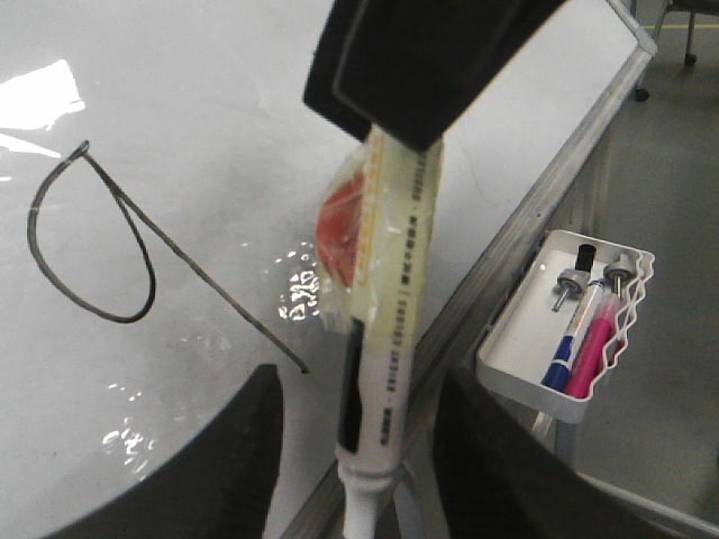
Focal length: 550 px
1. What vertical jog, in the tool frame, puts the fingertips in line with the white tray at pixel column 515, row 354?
Down by 173 mm.
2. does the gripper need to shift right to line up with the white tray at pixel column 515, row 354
Yes.
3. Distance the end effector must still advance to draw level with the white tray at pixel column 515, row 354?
Roughly 302 mm.
